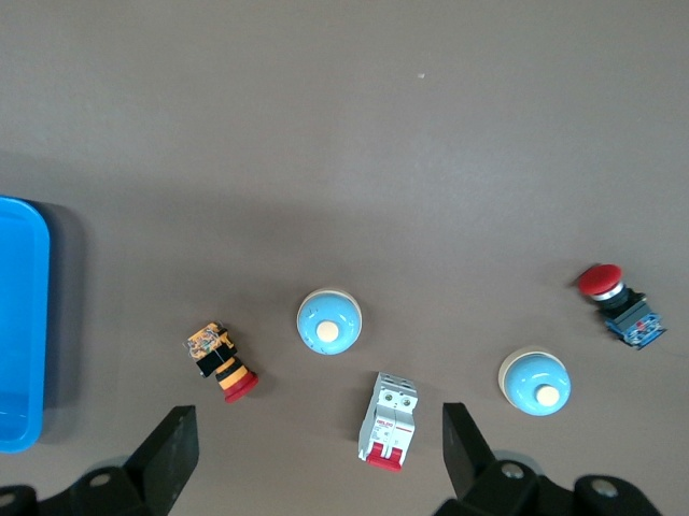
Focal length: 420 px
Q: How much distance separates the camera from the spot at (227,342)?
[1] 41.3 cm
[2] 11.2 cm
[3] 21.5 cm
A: [1]
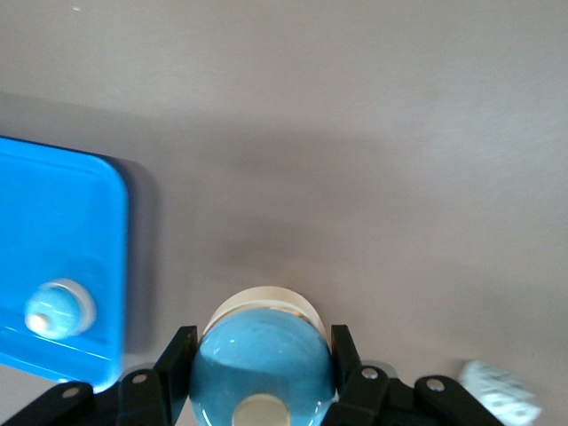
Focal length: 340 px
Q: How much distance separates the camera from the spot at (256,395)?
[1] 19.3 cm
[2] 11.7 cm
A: [2]
